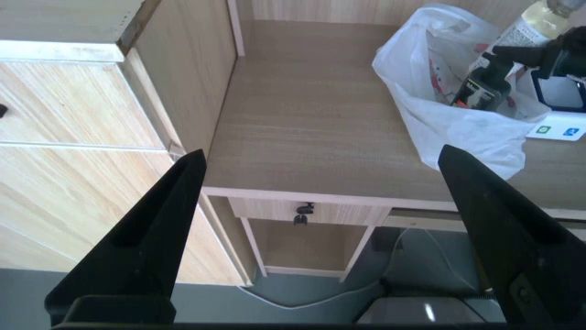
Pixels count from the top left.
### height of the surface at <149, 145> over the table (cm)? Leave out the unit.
11.7

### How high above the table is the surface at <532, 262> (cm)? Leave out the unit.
32.8

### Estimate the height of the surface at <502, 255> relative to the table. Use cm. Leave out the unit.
31.8

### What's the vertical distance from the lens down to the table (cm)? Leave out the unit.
40.6

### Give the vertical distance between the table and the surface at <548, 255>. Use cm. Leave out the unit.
33.2

